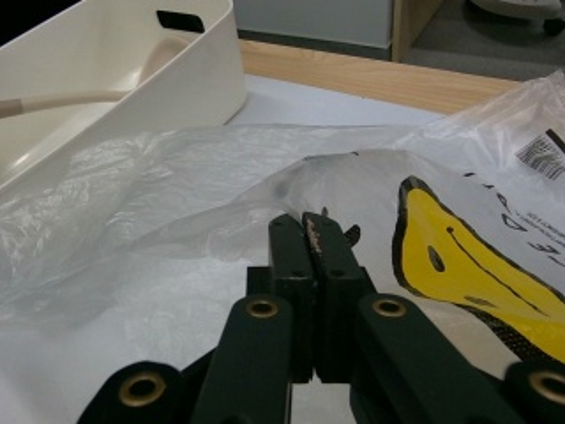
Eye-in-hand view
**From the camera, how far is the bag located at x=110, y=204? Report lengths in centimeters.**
24.1 centimeters

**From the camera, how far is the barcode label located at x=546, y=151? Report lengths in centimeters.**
27.4 centimeters

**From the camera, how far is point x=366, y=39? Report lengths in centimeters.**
144.0 centimeters

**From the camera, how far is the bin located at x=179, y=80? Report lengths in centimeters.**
28.5 centimeters

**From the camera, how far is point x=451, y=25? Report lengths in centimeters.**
157.1 centimeters

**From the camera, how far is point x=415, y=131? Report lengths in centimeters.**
30.9 centimeters

